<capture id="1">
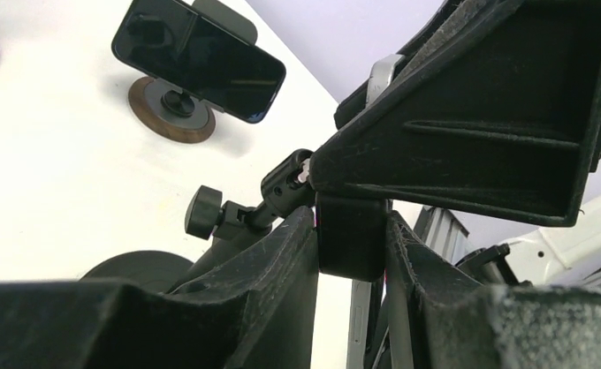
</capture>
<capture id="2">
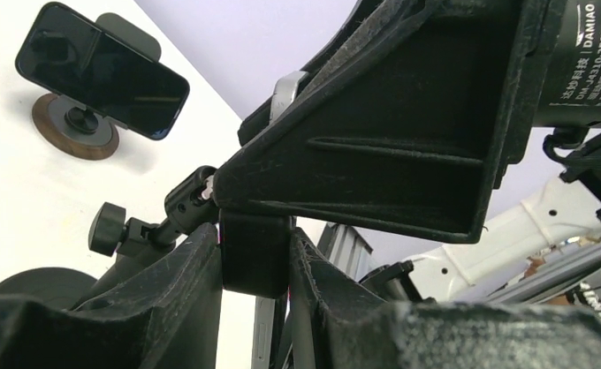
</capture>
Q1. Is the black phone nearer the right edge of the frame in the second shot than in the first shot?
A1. no

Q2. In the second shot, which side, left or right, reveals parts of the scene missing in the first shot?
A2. right

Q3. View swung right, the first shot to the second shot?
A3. yes

